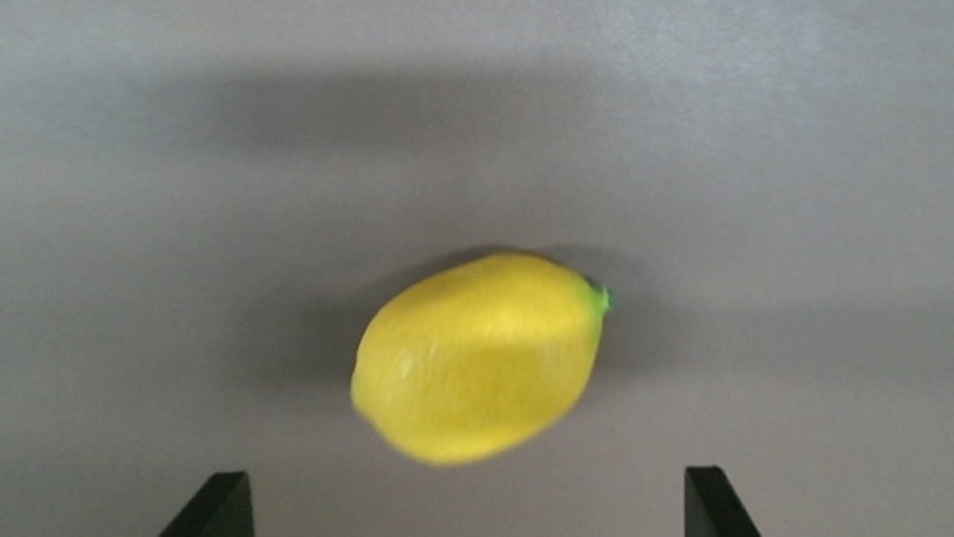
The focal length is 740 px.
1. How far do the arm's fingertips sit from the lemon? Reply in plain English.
Straight-line range from the fingertips to the lemon: 73 mm.
